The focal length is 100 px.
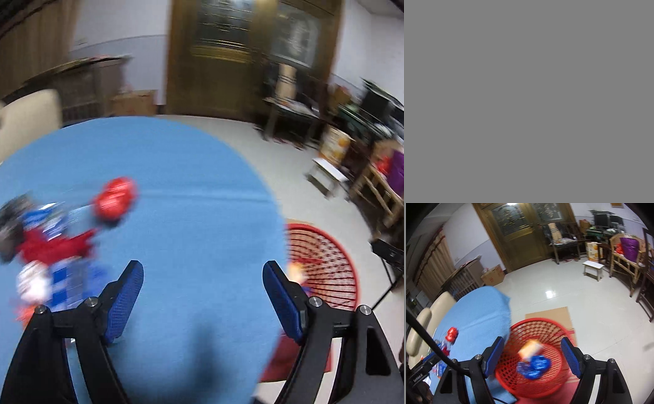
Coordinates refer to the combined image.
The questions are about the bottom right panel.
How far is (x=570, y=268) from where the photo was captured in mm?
1559

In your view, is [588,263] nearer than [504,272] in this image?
Yes

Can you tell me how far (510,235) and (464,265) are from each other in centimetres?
130.0

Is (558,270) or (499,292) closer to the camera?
(499,292)

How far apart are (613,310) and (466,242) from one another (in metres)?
3.274

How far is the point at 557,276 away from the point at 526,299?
0.680 meters

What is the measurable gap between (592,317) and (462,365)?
3.306 feet

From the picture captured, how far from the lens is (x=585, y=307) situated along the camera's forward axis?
3.025 feet

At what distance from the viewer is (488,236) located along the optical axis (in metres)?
1.614

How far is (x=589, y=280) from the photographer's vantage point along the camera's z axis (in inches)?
46.14

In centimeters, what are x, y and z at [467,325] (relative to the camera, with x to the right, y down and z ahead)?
(-29.3, 6.0, 36.1)

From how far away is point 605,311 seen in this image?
775 millimetres

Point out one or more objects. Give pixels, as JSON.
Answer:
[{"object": "blue wrapper", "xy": [536, 366]}, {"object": "red mesh basket", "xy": [538, 357]}, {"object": "orange-and-white packet", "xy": [531, 349]}]

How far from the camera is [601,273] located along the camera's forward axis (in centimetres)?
106.1

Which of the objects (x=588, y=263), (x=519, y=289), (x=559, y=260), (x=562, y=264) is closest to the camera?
(x=588, y=263)

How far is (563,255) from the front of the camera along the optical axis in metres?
2.086

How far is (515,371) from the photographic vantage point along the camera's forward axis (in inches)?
10.75

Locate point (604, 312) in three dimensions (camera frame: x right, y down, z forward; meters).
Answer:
(0.768, 0.001, 0.778)
